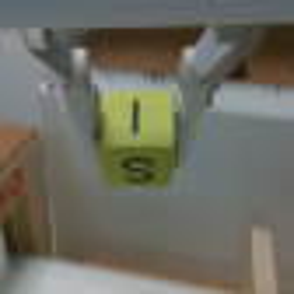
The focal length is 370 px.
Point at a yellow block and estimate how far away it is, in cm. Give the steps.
Position in the image: (138, 138)
Edges: (103, 138), (173, 138)
Apparent span = 173 − 103 = 70 px
True span ≈ 3.5 cm
Distance from the camera = focal length × true span / apparent span = 370 × 3.5 / 70 = 18.5 cm
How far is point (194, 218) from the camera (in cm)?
38.6
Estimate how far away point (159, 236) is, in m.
0.408
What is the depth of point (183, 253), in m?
0.412
